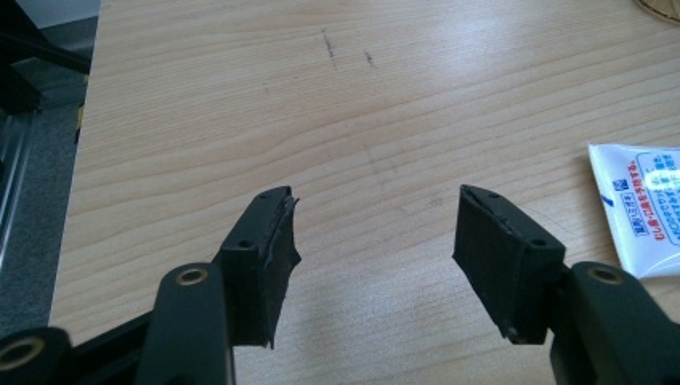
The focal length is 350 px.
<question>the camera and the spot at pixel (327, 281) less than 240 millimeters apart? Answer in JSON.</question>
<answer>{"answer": true}</answer>
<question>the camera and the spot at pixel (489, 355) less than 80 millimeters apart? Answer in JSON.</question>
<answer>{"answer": false}</answer>
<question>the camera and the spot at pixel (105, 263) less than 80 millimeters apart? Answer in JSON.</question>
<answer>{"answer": false}</answer>
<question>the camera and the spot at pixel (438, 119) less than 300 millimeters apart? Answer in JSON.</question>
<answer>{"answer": true}</answer>
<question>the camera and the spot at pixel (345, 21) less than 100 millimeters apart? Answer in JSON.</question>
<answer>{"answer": false}</answer>
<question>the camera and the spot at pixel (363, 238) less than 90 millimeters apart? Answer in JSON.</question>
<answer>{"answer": false}</answer>
